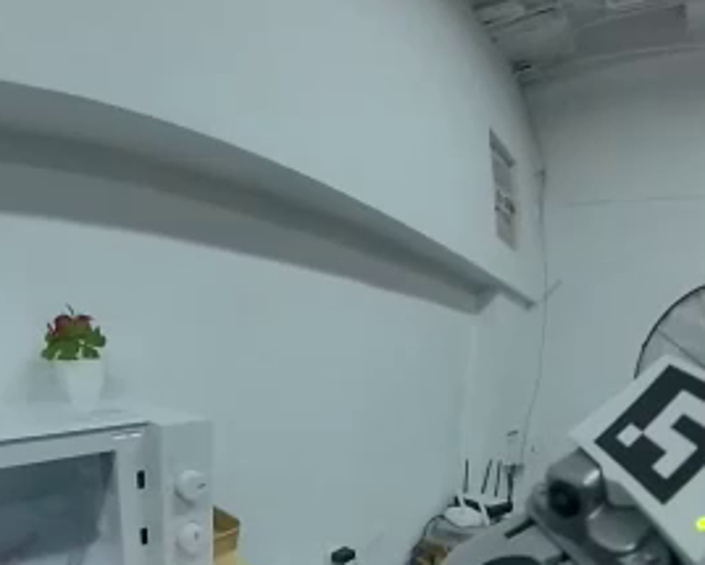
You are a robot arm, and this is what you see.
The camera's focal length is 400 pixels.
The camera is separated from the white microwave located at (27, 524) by 0.40 m.
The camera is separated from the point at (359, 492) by 1.27 m.
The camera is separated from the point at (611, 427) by 0.17 m.
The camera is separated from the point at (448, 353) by 1.85 m.
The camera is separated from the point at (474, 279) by 2.06 m.
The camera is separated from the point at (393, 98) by 1.39 m.
